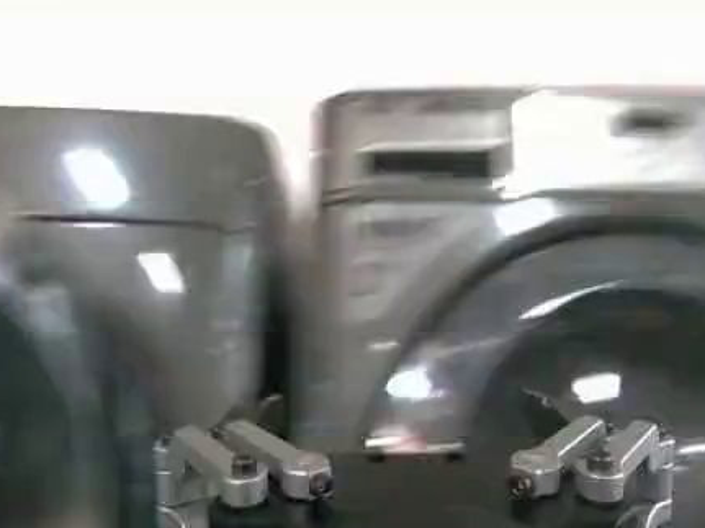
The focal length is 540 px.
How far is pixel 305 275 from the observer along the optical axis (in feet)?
1.824

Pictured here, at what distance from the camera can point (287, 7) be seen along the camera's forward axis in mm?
838

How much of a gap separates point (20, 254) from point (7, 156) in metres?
0.122

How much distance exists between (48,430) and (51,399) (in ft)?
0.101

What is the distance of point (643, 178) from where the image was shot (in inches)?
21.66

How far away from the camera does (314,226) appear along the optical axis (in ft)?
1.852

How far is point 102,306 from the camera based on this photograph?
0.571 metres

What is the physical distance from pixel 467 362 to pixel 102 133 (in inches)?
18.75

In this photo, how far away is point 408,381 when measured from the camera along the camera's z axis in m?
0.525

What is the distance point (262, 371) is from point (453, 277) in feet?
0.732

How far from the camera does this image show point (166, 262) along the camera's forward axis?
587 mm

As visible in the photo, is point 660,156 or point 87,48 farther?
point 87,48

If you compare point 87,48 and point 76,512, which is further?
point 87,48

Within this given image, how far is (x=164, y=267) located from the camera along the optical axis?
0.586m

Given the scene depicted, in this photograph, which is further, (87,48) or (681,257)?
(87,48)

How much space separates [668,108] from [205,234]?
51.7cm

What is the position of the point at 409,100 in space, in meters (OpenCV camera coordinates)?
(0.061, -0.172, 0.571)

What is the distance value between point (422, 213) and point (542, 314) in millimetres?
160

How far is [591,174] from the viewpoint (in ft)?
1.808

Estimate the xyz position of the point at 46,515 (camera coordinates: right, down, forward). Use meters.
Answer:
(-0.302, 0.249, 0.540)

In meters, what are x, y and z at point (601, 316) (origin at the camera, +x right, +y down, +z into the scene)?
(0.258, 0.054, 0.546)
